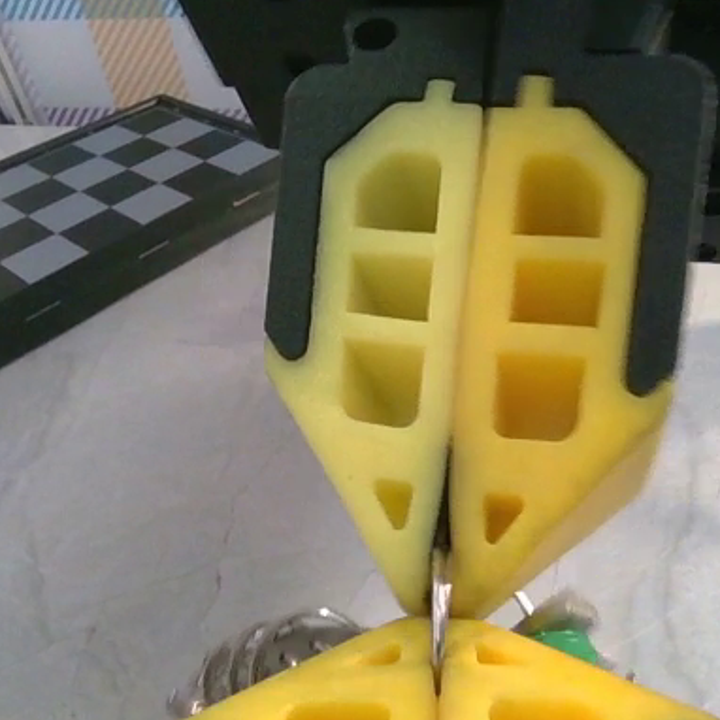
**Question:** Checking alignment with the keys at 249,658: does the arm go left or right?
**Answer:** left

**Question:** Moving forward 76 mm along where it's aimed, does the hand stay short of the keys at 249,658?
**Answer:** yes

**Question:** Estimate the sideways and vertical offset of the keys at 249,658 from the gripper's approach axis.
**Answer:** 72 mm to the left, then 150 mm down

